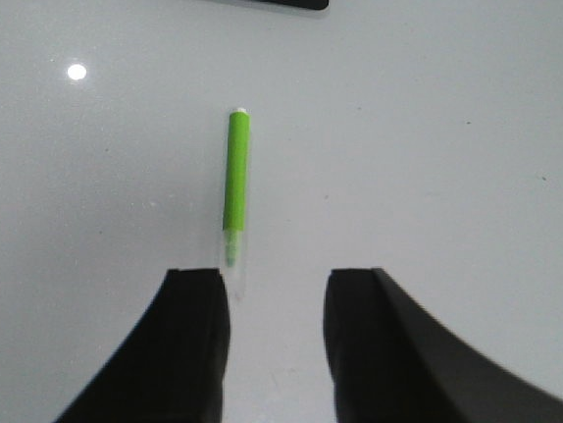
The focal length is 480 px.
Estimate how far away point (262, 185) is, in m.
0.374
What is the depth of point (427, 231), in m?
0.383
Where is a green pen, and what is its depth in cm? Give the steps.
Location: (238, 143)
Edges: (231, 284), (239, 108)
Size in the image = √((239 - 231)² + (284 - 108)²) = 176 px
Real size ≈ 13.7 cm
Depth = focal length · real size / size in the image = 480 · 13.7 / 176 = 37.4 cm
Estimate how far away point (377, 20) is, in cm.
43.7
